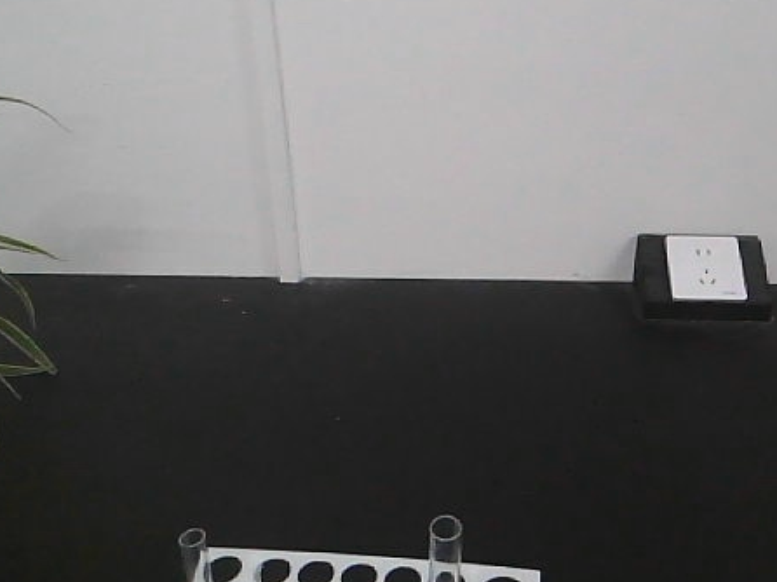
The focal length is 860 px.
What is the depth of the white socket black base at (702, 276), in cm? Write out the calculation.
True size ≈ 10.5 cm
Endpoints: (702, 234), (702, 319)
Size in the image = 319 − 234 = 85 px
Depth = focal length × true size ÷ size in the image = 860 × 10.5 ÷ 85 = 106.2 cm
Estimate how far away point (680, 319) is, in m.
0.990
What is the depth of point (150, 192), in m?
1.062
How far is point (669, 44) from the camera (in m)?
0.957
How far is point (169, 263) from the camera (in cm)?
109.7
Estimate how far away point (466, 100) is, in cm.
99.4
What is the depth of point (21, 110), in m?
1.019
